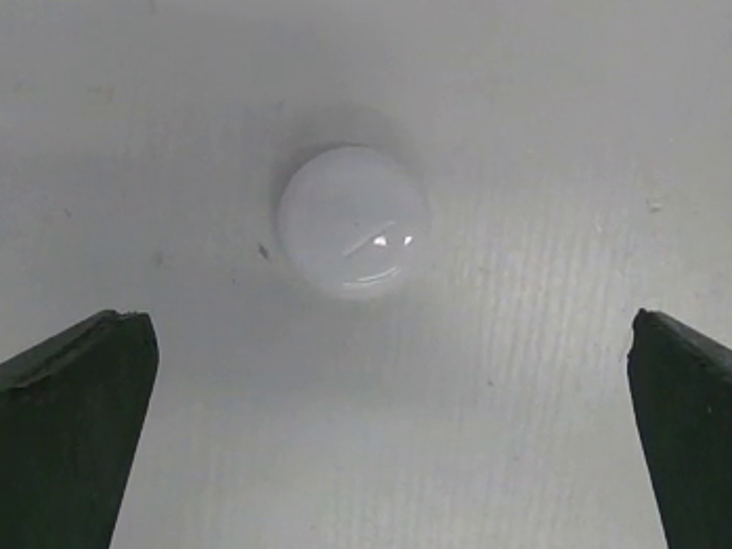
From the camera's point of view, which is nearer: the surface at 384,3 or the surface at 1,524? the surface at 1,524
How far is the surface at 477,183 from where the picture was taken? roughly 27.7 centimetres
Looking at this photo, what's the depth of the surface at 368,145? roughly 27.3 centimetres
